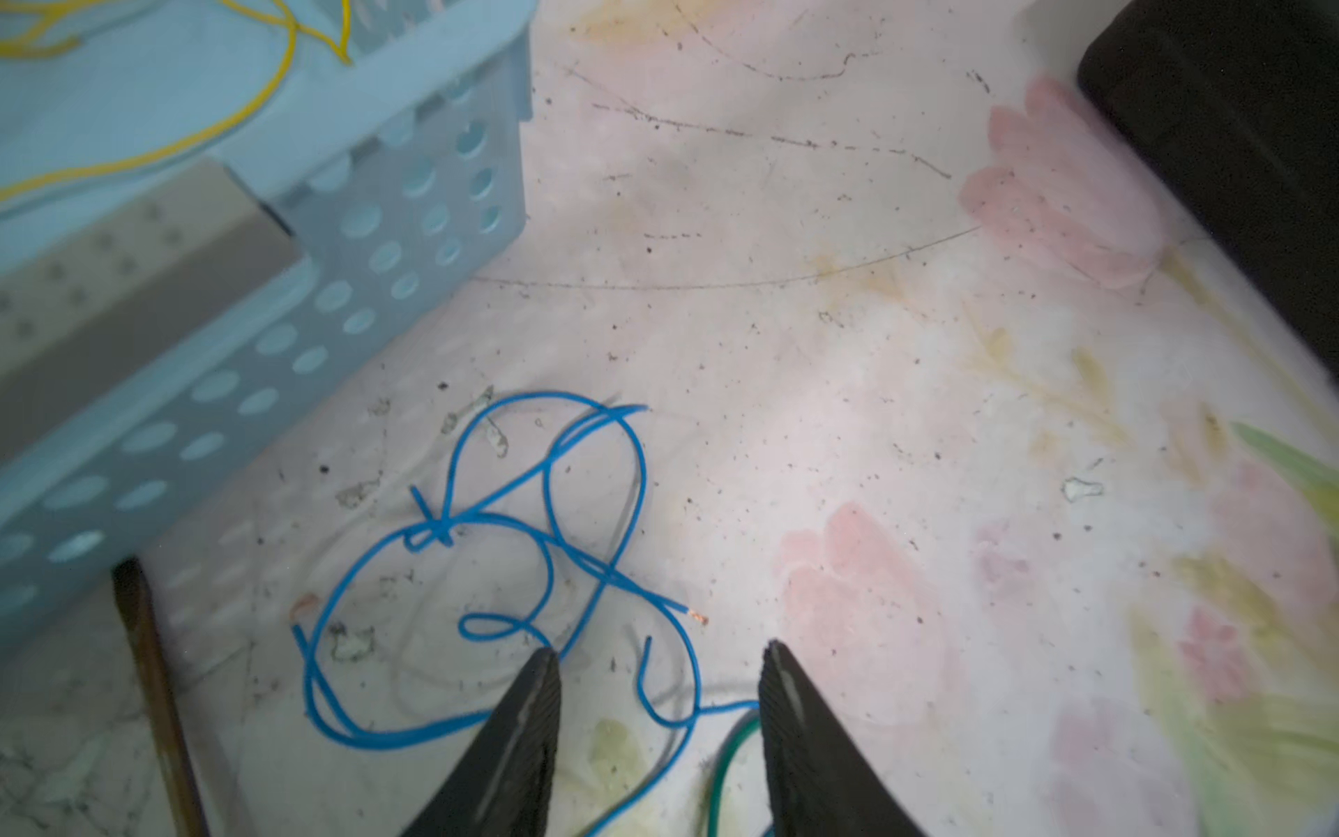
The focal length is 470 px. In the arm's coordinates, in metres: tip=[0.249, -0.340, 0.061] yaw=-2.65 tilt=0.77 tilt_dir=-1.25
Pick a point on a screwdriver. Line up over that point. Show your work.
Screwdriver: pixel (148, 653)
Going straight down, the gripper lands at: (635, 636)
Error right in the picture ≈ -0.123 m
Error up in the picture ≈ 0.000 m
Picture right, in the arm's axes = (cos(yaw), sin(yaw)) = (cos(-2.65), sin(-2.65)) = (-0.882, -0.472)
Picture up, in the arm's axes = (-sin(yaw), cos(yaw)) = (0.472, -0.882)
Move = error right × picture right + error up × picture up = -0.123 × (-0.882, -0.472) + 0.000 × (0.472, -0.882) = (0.108, 0.058) m
New position = tip + move = (0.249, -0.340) + (0.108, 0.058) = (0.357, -0.282) m
Distance to move = √(0.108² + 0.058²) = 0.123 m
Lined up before the move (within 0.02 m)? 0.123 ≥ 0.02, so no
